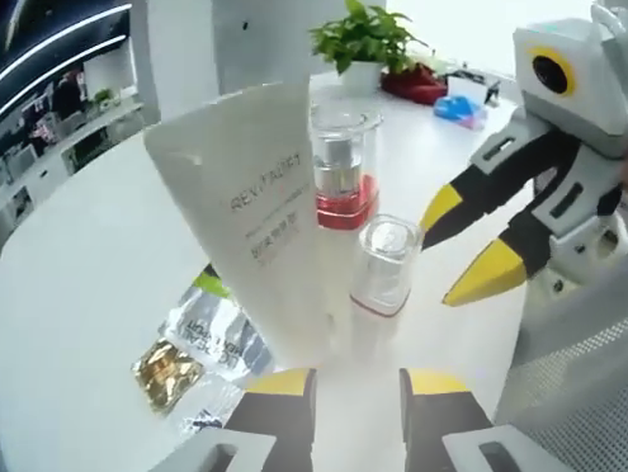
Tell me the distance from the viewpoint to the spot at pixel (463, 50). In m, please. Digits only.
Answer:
1.416
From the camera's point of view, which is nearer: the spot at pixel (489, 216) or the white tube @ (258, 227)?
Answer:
white tube @ (258, 227)
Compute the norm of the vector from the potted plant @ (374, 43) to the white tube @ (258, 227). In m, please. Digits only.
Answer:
0.834
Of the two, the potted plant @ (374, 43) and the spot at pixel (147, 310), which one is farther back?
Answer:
potted plant @ (374, 43)
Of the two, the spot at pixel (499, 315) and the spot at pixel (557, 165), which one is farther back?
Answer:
spot at pixel (499, 315)
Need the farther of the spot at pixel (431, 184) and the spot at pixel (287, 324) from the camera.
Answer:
spot at pixel (431, 184)
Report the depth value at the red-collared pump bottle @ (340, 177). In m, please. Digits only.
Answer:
0.118
